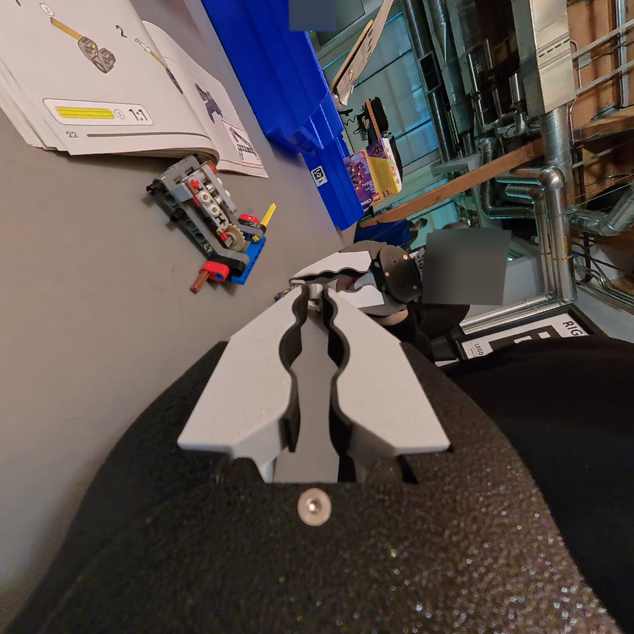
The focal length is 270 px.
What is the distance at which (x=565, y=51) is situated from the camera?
2581mm

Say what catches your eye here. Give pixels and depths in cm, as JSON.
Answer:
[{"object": "booklet", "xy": [97, 82], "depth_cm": 13.0}]

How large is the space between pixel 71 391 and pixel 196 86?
0.878 feet

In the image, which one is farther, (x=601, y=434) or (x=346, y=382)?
(x=601, y=434)

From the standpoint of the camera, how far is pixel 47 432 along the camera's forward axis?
0.081m

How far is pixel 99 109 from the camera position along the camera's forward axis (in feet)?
0.422

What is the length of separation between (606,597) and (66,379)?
30.3cm

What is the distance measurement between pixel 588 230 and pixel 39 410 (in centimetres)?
412.5

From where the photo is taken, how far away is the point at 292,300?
0.395 feet

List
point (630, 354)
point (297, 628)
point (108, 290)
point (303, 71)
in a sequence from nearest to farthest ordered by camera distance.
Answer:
point (297, 628) < point (108, 290) < point (630, 354) < point (303, 71)

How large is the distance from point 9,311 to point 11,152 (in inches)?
2.43

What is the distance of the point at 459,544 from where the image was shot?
0.045 meters

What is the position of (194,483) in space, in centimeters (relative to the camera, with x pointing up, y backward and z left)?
(-3.5, -5.6, 2.6)

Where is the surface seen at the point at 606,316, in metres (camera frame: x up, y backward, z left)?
(0.009, -3.132, -3.312)

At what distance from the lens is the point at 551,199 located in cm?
293.9

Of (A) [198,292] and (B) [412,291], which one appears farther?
(B) [412,291]

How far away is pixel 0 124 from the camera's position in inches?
3.89

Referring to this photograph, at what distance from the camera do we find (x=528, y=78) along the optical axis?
2821 mm
